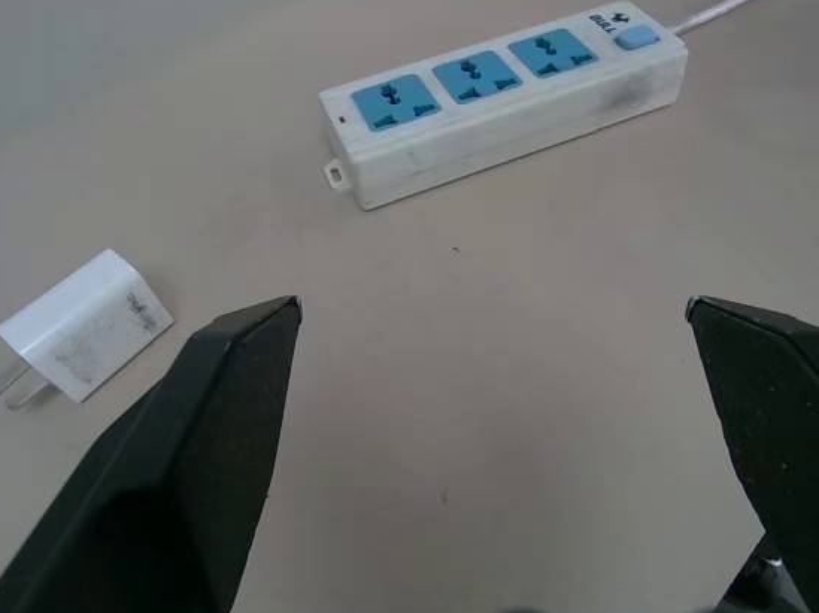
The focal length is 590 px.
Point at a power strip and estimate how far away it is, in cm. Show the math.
Location: (418, 126)
Edges: (337, 153), (683, 45)
Span in the image = √((683 - 337)² + (153 - 45)²) = 362 px
Physical span ≈ 17.1 cm
Depth = focal length · physical span / span in the image = 590 · 17.1 / 362 = 27.9 cm
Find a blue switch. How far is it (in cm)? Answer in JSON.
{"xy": [637, 36], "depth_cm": 28.0}
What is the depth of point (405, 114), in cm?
26.1
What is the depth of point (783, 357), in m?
0.075
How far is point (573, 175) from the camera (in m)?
0.279
